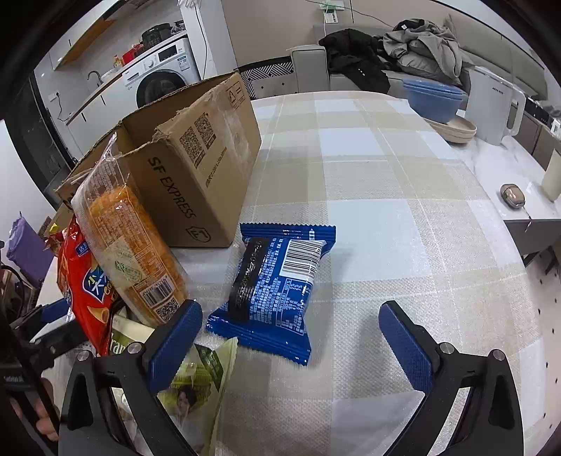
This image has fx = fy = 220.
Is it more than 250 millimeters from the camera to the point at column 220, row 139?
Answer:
no
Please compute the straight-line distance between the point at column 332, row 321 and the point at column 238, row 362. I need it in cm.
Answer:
6.7 centimeters
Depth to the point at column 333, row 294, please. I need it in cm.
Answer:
14.0 centimeters
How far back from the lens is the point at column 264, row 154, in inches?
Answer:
10.2 inches
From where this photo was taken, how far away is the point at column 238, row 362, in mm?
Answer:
121 millimeters
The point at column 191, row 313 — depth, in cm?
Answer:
9.6 centimeters
